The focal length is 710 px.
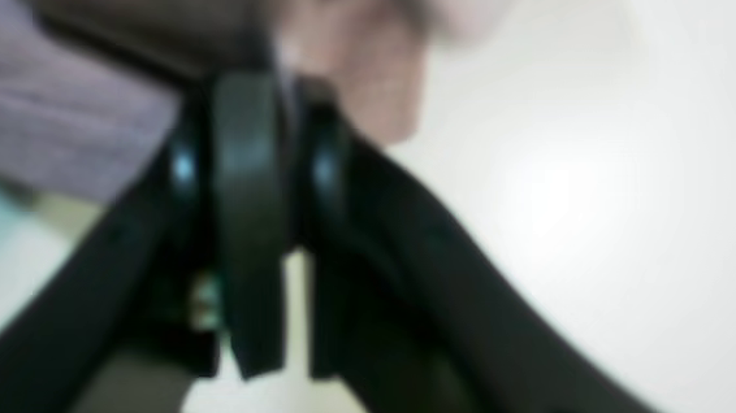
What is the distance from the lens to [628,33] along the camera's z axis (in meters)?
0.17

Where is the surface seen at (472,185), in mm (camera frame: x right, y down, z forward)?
(23, -5, 168)

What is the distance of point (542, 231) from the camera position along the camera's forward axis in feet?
0.58

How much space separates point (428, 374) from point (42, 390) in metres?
0.04

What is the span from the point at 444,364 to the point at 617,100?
0.12 metres

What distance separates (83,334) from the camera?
0.07 meters

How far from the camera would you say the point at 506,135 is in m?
0.17

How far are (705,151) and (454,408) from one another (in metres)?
0.14

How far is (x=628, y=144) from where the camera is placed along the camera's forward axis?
175 mm

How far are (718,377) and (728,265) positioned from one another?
0.03 meters

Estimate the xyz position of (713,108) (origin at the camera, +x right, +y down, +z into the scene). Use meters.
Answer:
(0.081, -0.024, 0.179)

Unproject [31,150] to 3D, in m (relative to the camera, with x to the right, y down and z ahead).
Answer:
(-0.063, -0.011, 0.126)

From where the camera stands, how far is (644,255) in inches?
7.32

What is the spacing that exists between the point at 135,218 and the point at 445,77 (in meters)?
0.09

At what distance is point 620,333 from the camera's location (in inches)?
7.52

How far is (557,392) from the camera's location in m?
0.07

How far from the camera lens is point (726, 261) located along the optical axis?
0.634 feet
